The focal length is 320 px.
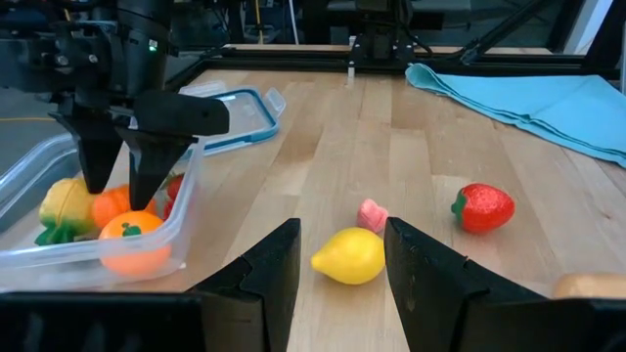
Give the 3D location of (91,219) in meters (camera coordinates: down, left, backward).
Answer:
(0.037, 0.206, -0.287)

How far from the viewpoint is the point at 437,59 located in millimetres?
580

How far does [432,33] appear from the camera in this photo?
0.85 metres

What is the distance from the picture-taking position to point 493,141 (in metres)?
0.41

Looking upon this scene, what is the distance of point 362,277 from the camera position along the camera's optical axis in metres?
0.24

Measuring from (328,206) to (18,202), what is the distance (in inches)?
11.10

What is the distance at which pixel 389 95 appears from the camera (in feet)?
1.74

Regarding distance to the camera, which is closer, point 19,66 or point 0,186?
point 19,66

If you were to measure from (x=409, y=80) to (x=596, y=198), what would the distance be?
1.060 ft

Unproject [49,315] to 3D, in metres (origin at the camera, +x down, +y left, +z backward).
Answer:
(0.015, 0.030, -0.035)

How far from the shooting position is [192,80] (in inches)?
24.24

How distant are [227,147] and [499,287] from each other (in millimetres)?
388

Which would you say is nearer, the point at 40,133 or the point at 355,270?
the point at 355,270

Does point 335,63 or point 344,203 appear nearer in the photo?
point 344,203

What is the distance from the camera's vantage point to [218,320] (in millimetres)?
40

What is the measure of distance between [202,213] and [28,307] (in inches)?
11.93

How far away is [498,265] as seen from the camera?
26.3 centimetres

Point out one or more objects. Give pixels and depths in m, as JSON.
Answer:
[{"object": "strawberry", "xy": [481, 207], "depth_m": 0.268}, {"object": "yellow lemon", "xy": [351, 256], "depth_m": 0.234}]
